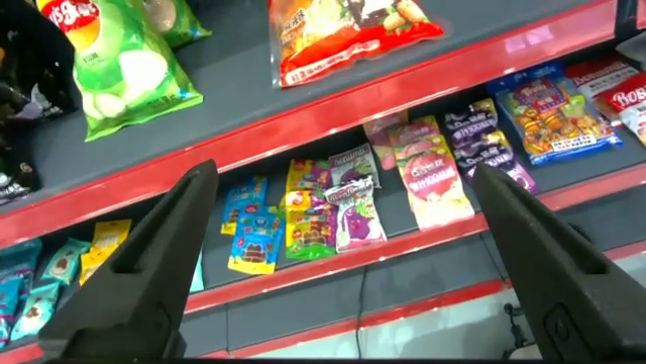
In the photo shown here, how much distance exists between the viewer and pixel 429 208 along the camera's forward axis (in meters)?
0.678

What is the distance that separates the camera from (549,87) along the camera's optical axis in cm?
71.3

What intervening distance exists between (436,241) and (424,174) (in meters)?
0.139

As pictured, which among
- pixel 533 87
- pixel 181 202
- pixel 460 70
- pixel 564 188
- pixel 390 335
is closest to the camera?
pixel 181 202

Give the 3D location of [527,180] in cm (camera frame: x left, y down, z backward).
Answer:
(-40.2, -1.8, -65.1)

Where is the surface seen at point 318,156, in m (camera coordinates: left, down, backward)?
(0.009, -0.084, -0.847)

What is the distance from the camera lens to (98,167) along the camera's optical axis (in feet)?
1.298

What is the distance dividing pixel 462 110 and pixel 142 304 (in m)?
0.809

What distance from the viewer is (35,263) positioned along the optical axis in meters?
0.875

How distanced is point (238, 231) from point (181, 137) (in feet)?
1.299

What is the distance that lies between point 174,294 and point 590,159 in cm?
79.4

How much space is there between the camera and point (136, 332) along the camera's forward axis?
2.75 inches

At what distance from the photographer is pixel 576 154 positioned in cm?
64.4

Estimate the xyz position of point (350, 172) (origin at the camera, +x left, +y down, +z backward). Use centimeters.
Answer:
(-6.6, -3.9, -77.2)

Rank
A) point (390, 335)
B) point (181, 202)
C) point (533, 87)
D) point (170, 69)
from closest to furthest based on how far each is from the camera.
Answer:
point (181, 202) < point (170, 69) < point (533, 87) < point (390, 335)

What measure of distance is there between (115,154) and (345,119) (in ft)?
0.920

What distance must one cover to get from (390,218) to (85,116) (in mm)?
557

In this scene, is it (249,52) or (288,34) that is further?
(249,52)

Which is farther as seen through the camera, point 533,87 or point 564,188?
point 533,87

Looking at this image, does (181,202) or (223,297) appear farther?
(223,297)

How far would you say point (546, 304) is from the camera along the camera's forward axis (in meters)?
0.086

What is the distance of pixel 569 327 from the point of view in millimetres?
77

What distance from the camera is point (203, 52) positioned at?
1.542 feet
